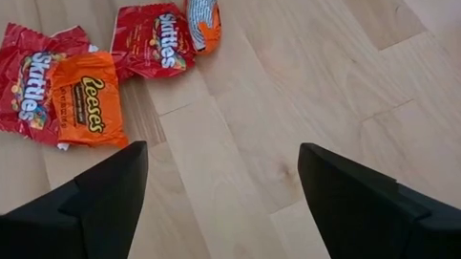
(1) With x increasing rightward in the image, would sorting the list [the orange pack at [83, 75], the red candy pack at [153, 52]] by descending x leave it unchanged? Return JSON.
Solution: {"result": "no"}
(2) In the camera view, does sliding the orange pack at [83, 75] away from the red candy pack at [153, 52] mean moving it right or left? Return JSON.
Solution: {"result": "left"}
